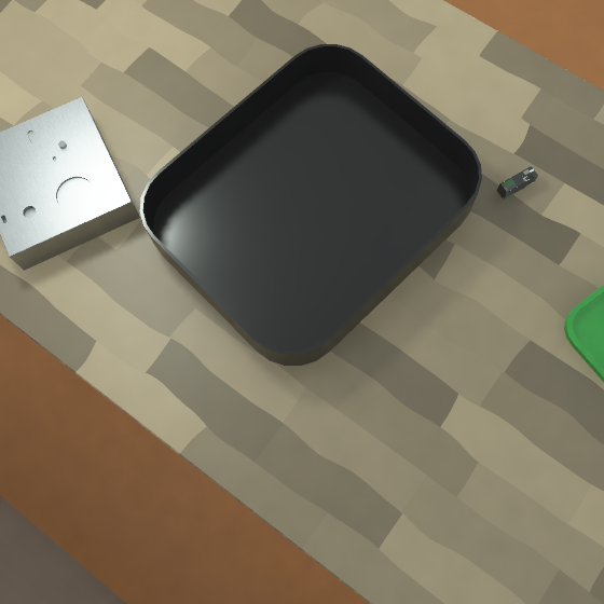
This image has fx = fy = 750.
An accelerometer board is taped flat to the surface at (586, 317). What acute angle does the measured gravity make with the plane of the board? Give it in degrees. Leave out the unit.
90
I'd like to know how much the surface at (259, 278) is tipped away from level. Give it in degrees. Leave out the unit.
0
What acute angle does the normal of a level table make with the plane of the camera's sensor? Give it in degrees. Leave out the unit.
72
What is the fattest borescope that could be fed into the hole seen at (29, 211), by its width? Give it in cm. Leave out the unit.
2
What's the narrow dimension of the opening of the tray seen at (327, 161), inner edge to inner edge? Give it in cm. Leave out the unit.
33
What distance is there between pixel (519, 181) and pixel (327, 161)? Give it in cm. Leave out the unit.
28
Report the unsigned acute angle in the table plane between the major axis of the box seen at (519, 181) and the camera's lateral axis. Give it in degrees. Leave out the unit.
30
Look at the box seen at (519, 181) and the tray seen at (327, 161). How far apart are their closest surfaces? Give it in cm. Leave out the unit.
3
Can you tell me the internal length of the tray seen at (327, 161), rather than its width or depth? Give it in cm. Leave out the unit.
40
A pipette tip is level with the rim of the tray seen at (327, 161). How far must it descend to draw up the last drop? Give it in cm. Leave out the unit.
6
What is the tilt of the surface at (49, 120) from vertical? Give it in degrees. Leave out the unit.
90
